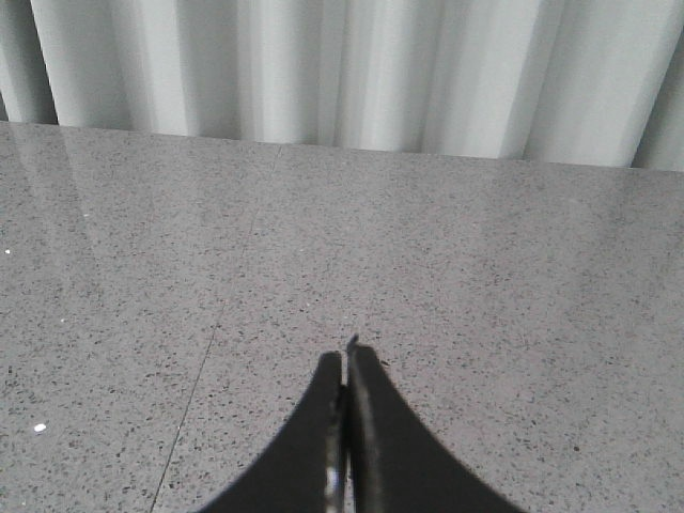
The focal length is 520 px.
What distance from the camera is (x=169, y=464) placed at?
11.60 inches

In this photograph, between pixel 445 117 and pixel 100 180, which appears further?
pixel 445 117

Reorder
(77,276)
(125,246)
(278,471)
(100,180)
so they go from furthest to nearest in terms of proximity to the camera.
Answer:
(100,180)
(125,246)
(77,276)
(278,471)

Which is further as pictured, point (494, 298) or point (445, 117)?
point (445, 117)

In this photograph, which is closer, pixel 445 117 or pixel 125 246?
pixel 125 246

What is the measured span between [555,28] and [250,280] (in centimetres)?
46.0

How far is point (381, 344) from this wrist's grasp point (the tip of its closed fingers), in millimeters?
268

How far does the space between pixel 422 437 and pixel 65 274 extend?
0.41 meters

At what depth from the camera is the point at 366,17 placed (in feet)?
1.97

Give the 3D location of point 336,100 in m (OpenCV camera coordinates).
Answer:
(-0.003, -0.182, 0.670)

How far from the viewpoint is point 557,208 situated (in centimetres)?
56.5

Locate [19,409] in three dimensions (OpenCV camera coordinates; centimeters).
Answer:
(-19.1, 9.9, 31.7)

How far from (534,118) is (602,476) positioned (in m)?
0.48

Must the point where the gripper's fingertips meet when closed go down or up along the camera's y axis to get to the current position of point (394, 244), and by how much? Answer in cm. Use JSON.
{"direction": "up", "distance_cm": 3.2}

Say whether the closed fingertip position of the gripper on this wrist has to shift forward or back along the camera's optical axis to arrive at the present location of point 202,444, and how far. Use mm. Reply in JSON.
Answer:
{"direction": "forward", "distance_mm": 190}

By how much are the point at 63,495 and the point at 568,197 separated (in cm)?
54.0

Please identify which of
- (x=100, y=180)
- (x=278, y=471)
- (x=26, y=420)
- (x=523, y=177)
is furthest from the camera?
(x=523, y=177)

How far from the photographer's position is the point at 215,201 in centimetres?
53.2

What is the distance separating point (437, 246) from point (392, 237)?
0.140ft

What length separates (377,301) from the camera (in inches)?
16.51

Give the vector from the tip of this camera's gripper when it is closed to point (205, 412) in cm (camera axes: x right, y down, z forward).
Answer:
(-8.4, 7.1, 20.8)

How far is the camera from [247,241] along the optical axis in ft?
1.57

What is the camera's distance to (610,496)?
294 mm

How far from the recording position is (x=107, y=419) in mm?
315

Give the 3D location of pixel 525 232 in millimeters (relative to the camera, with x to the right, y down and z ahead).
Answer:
(184, -11, 521)

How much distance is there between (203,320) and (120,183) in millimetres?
238

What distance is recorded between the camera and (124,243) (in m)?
0.46
